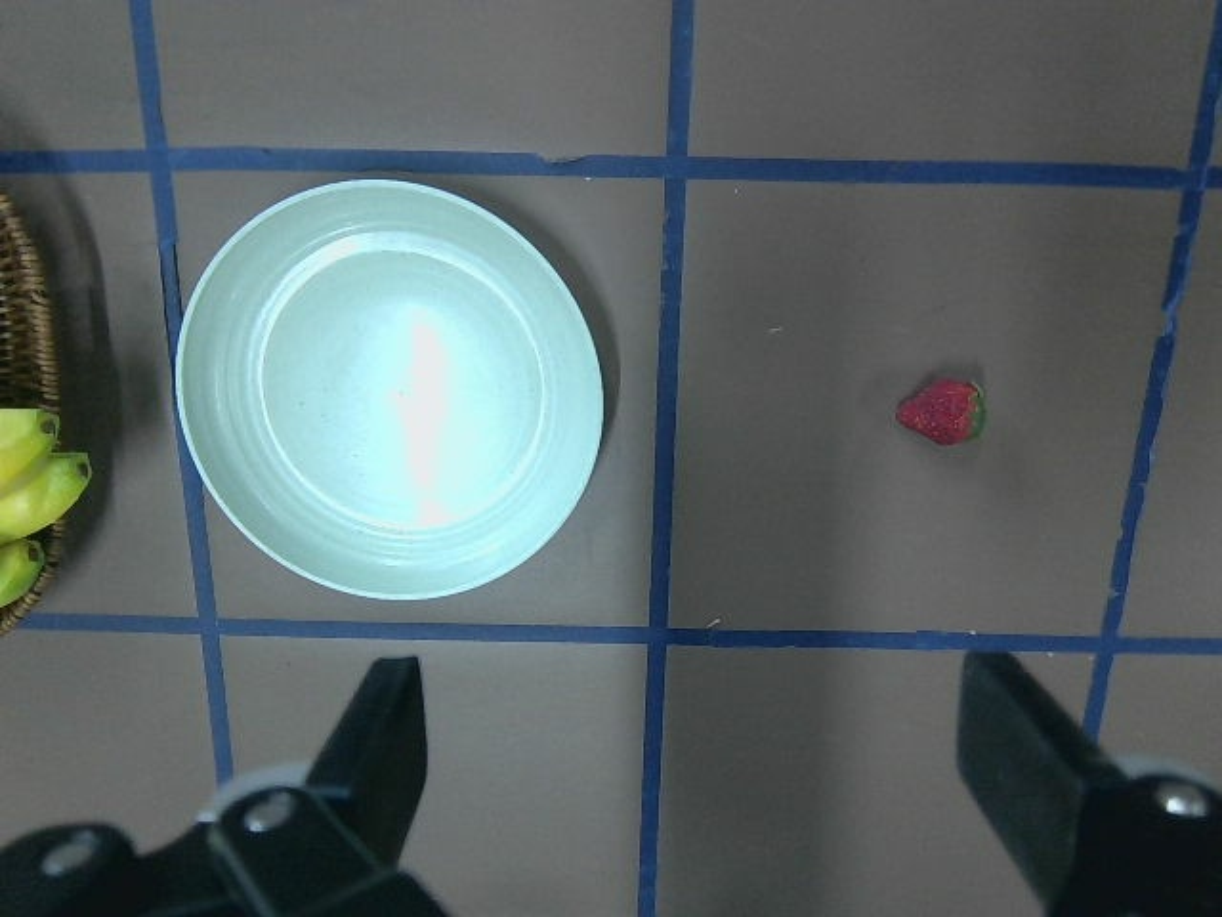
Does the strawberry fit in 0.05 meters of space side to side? Yep.
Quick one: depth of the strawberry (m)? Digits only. 0.412
